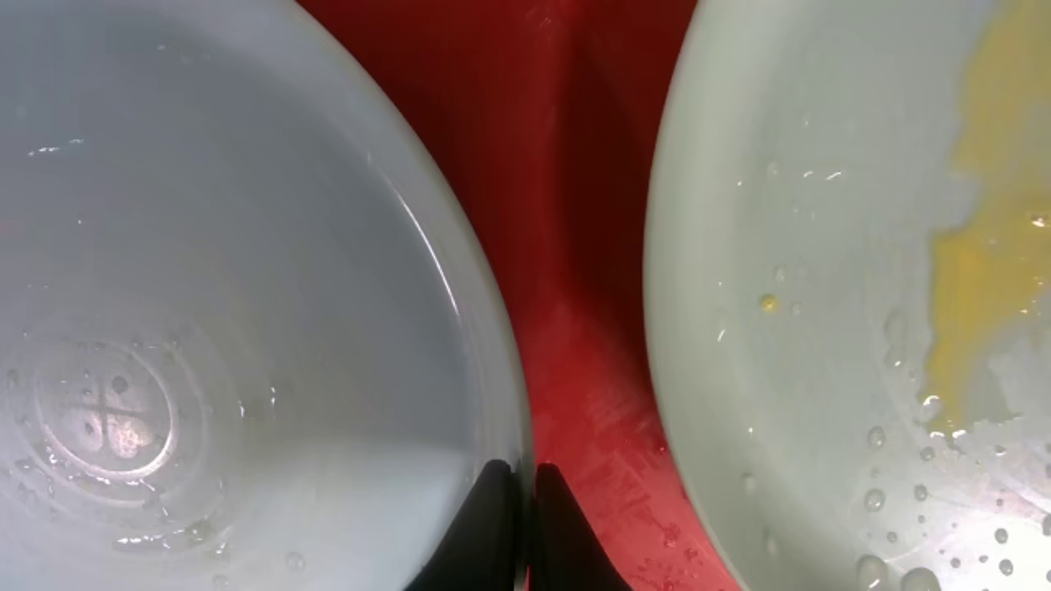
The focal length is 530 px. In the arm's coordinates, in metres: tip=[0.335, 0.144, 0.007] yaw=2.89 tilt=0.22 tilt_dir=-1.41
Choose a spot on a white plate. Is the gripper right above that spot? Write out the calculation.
White plate: pixel (265, 404)
Going straight down, the gripper lands at: (525, 454)
Error right in the image ≈ -0.053 m
Error up in the image ≈ 0.008 m
Image right, in the arm's axes = (cos(yaw), sin(yaw)) = (cos(2.89), sin(2.89)) = (-0.969, 0.249)
Image up, in the arm's axes = (-sin(yaw), cos(yaw)) = (-0.249, -0.969)
Move = error right * image right + error up * image up = -0.053 * (-0.969, 0.249) + 0.008 * (-0.249, -0.969) = (0.049, -0.021) m
New position = tip + move = (0.335, 0.144) + (0.049, -0.021) = (0.384, 0.123) m
Length of the move = sqrt(0.049^2 + (-0.021)^2) = 0.053 m
Lined up (within 0.02 m)? 0.053 >= 0.02, so no
